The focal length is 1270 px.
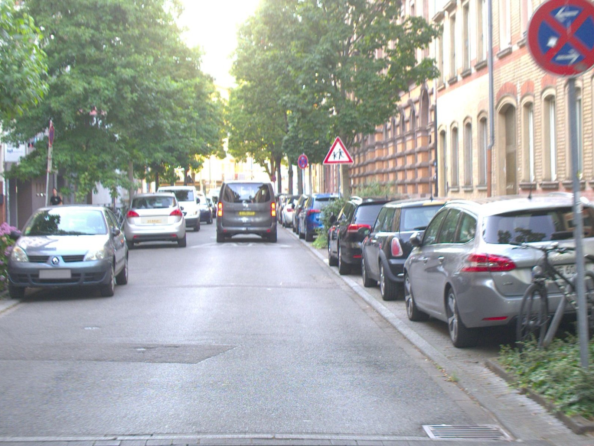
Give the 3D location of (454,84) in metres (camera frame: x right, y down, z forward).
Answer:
(5.17, -4.51, 41.77)

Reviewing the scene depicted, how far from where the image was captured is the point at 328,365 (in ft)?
38.9

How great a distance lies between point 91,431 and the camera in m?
8.67

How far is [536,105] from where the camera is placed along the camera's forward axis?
99.1ft

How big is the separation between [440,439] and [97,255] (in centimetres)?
1159

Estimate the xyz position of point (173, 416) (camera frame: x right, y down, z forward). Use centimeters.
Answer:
(-89, 138, 913)

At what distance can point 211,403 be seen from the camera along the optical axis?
31.6 feet

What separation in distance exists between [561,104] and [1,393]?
19.9m

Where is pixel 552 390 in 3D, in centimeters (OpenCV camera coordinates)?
(188, 123, 940)

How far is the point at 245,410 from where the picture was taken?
368 inches

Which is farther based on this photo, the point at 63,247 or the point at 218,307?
the point at 63,247

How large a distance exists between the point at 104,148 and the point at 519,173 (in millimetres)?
11834

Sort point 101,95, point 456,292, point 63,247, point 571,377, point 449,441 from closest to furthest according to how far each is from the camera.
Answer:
point 449,441 < point 571,377 < point 456,292 < point 63,247 < point 101,95

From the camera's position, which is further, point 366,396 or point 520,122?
point 520,122

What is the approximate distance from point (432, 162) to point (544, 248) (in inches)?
1429

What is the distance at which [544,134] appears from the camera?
30.2 meters

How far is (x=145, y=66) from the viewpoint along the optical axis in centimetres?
3631

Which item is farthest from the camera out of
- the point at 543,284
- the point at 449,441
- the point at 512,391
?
the point at 543,284

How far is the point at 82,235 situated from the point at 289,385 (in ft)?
32.7

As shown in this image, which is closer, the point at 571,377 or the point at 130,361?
the point at 571,377

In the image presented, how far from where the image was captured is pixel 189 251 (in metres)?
32.7

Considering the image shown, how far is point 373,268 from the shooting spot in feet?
68.8

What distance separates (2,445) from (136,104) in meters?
28.5
